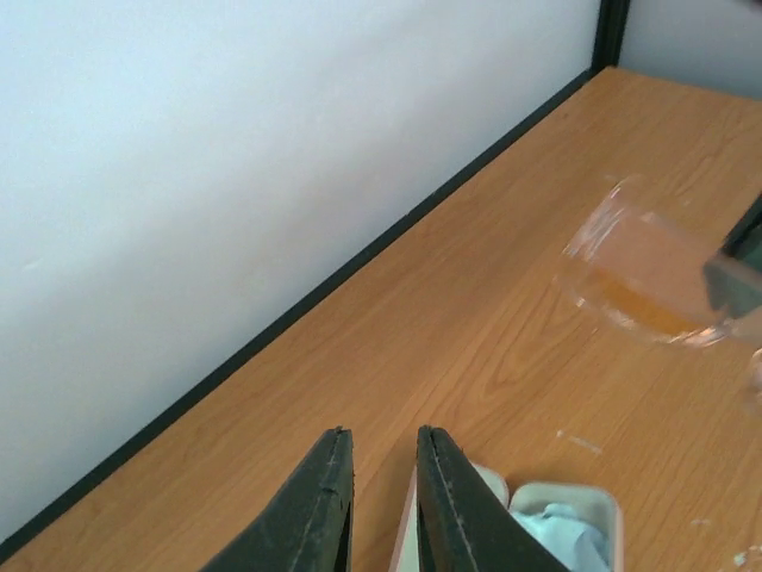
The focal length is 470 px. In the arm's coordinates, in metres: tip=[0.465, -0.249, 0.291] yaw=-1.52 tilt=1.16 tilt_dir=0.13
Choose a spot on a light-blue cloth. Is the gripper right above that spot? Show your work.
Light-blue cloth: at (569, 539)
Where the gripper would land: below the picture
Gap right in the picture ≈ 0.073 m
Gap up in the picture ≈ 0.039 m
Picture right, in the arm's axes = (cos(yaw), sin(yaw)) = (cos(-1.52), sin(-1.52)) = (0.051, -0.999)
Picture up, in the arm's axes = (-sin(yaw), cos(yaw)) = (0.999, 0.051)
Move = gap right * picture right + gap up * picture up = 0.073 * (0.051, -0.999) + 0.039 * (0.999, 0.051) = (0.043, -0.071) m
Target = tip + move = (0.465, -0.249) + (0.043, -0.071) = (0.508, -0.320) m
Distance to move = sqrt(0.043^2 + (-0.071)^2) = 0.083 m
Lined up (within 0.02 m)? 0.083 >= 0.02, so no
